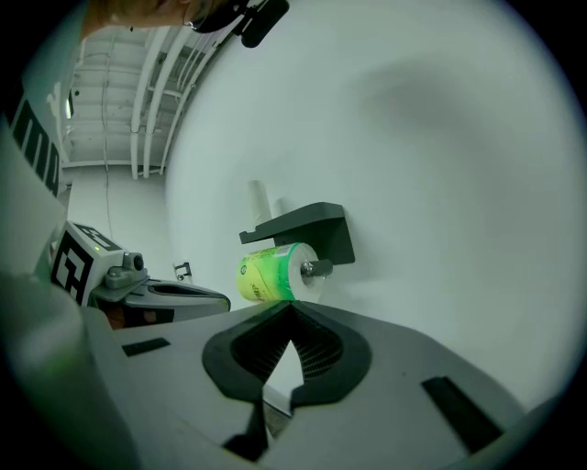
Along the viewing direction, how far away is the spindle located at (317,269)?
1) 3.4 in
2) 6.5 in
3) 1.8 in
2
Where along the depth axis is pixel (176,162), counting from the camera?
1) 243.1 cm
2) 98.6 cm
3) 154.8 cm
2
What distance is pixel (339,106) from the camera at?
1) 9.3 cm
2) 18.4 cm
2
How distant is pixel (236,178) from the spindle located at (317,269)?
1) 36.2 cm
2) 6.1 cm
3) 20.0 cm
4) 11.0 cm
1
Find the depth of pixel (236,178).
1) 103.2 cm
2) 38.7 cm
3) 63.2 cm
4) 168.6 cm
2
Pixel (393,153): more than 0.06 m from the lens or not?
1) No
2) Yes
2
